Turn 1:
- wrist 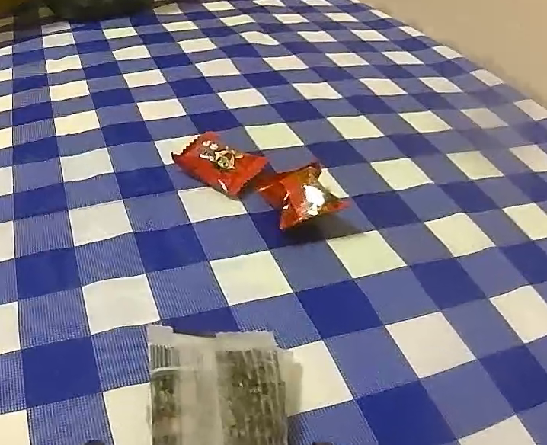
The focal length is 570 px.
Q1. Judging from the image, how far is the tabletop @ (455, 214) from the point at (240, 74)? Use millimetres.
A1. 199

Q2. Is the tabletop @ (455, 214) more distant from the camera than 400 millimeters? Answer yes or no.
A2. No.

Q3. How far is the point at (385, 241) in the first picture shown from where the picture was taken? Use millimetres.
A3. 262

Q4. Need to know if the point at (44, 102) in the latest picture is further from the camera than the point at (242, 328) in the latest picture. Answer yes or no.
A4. Yes.

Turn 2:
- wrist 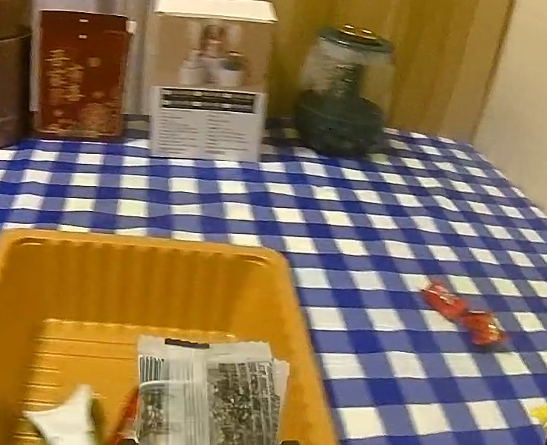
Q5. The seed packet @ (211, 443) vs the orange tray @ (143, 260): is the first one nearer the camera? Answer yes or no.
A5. Yes.

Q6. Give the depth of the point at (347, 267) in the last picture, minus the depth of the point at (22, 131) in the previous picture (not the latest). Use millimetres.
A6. 214

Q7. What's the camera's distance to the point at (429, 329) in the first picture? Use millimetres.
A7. 219

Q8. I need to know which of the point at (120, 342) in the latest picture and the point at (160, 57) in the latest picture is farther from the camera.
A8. point at (160, 57) in the latest picture

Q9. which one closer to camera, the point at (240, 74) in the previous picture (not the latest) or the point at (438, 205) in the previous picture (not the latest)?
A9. point at (438, 205) in the previous picture (not the latest)

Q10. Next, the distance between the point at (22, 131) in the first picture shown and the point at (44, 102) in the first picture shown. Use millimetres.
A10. 41

